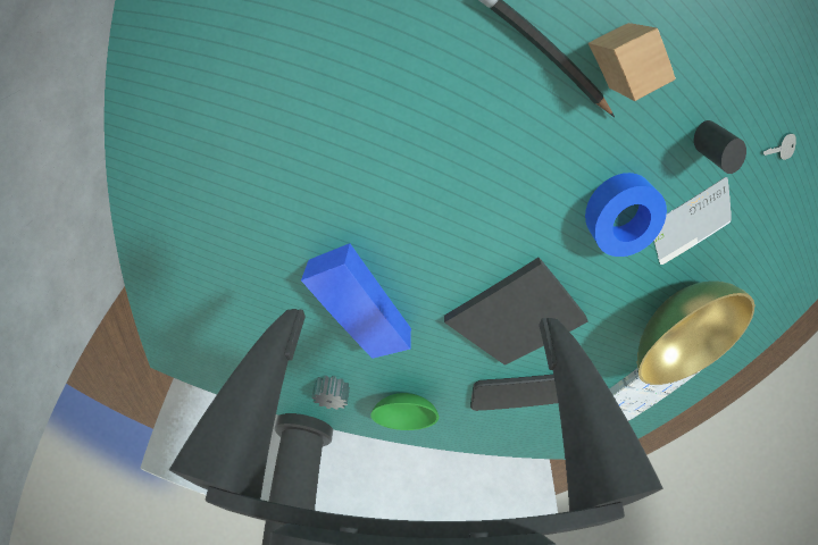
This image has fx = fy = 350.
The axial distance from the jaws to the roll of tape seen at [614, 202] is 84 mm.
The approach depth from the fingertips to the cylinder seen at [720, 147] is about 78 mm.
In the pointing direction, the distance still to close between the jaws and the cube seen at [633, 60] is 74 mm.
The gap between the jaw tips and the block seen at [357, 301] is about 113 mm.
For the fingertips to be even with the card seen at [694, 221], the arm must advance 105 mm.
